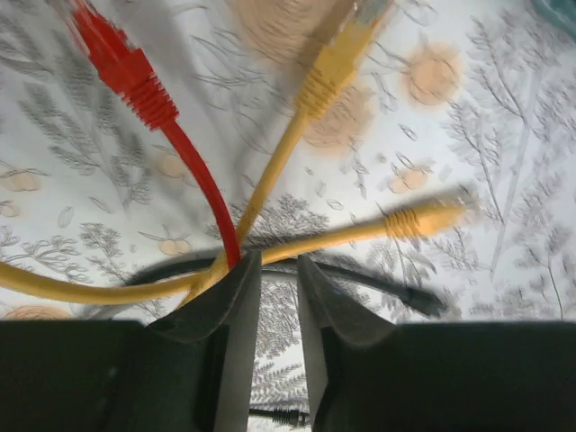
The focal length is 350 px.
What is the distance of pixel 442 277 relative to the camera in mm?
210

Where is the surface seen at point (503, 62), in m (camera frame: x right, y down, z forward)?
(0.083, -0.058, 0.130)

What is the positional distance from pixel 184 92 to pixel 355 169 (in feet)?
0.254

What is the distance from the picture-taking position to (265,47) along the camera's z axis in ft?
0.394

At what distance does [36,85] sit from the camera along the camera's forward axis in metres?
0.122

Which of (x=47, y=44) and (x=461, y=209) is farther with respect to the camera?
(x=461, y=209)

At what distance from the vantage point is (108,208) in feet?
0.517

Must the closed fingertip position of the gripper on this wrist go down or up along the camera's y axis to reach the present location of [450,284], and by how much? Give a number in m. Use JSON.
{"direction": "down", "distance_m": 0.022}

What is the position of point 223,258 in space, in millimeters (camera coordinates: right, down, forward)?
(-27, 19, 169)

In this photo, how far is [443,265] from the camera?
20.3 centimetres

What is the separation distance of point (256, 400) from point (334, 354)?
29.0 centimetres

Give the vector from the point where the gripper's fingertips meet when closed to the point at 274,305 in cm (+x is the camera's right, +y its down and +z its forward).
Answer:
(-0.3, 3.4, 6.4)

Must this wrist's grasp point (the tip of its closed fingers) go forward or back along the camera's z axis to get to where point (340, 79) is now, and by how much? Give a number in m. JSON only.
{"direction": "back", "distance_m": 0.027}

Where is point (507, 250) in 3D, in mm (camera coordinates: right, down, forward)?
(129, 18, 199)

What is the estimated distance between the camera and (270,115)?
13.6 cm

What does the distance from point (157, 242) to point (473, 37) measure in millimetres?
158

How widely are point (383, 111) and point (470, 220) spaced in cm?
8.4

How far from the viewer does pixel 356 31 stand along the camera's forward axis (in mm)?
117

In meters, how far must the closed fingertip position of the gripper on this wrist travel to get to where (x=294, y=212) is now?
0.029

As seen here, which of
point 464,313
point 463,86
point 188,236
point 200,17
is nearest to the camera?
point 200,17

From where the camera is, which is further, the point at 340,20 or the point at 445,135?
the point at 445,135

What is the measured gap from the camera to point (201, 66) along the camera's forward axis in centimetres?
12.2

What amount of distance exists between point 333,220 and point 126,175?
0.316ft

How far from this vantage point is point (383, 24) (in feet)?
0.388

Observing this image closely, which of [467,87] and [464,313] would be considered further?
[464,313]

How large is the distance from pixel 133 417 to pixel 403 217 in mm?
160

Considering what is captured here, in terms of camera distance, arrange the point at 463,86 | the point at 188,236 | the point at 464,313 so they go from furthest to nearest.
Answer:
the point at 464,313 → the point at 188,236 → the point at 463,86
